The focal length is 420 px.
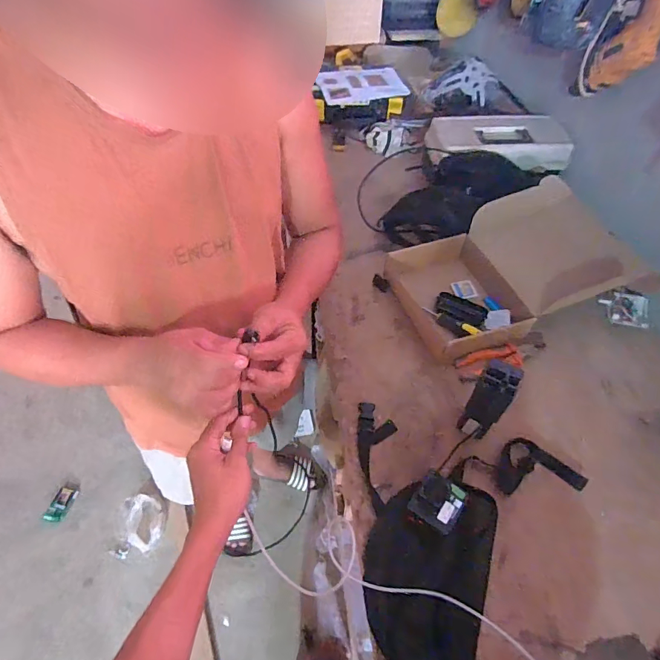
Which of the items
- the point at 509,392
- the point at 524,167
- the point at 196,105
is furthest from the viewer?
the point at 524,167

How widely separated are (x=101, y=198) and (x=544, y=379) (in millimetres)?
807

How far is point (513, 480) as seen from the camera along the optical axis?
26.89 inches

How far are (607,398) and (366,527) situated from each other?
545 mm

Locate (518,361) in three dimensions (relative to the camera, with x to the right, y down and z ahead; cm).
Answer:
(37.9, 6.5, 83.6)

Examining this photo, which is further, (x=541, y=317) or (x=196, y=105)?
(x=541, y=317)

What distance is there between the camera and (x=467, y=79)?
1.347 m

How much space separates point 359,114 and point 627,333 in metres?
1.081

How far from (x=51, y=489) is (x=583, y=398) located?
1.690 metres

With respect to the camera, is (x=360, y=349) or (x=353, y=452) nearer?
(x=353, y=452)

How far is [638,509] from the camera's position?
2.204 feet

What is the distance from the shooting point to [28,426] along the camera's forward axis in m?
1.629

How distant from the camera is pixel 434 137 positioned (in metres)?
1.232

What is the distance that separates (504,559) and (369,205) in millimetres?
868

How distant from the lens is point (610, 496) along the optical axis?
26.74 inches

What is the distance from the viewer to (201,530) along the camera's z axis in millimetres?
434

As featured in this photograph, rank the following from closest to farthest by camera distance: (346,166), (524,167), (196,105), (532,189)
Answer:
(196,105), (532,189), (524,167), (346,166)

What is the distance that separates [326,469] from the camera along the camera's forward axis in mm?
1487

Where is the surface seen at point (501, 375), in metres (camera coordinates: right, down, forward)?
(0.266, 0.072, 0.643)

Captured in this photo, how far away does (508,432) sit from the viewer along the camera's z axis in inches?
28.83

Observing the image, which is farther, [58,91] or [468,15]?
[468,15]

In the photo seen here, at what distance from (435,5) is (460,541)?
1.986m

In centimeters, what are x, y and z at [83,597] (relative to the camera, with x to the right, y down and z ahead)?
(-80.0, 86.9, 129.7)
